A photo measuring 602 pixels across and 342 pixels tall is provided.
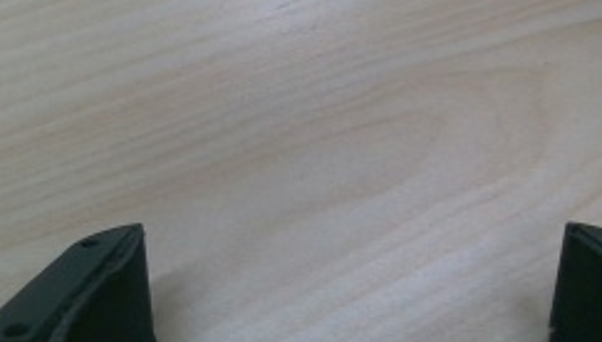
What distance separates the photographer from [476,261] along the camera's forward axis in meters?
0.11

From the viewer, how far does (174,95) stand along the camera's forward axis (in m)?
0.14

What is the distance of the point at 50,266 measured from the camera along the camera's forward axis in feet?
0.25

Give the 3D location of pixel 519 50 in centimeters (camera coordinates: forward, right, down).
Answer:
(14.3, 5.7, -3.1)

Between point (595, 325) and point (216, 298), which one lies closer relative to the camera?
point (595, 325)

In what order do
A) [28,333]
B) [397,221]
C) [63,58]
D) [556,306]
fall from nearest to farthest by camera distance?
[28,333], [556,306], [397,221], [63,58]

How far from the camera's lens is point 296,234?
0.12m

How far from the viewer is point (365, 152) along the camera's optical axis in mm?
126

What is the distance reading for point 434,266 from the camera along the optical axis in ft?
0.37

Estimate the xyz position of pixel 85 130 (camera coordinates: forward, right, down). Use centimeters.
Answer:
(13.0, -5.2, -1.0)

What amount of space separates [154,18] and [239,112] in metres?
0.04

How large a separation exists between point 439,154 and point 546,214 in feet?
0.09

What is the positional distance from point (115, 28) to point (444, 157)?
93 millimetres

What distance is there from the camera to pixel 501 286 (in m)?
0.11

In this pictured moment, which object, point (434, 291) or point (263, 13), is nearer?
point (434, 291)

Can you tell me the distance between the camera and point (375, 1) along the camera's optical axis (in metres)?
0.15

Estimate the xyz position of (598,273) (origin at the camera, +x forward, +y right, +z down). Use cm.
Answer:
(7.9, 4.5, 1.5)

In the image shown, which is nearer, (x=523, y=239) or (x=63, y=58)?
(x=523, y=239)

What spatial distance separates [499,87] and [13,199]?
0.12 metres

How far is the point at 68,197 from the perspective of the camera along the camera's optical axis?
0.12 m

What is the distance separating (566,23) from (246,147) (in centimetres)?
9.3

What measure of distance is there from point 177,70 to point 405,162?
6.2cm

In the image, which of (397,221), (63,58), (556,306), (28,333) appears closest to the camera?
(28,333)
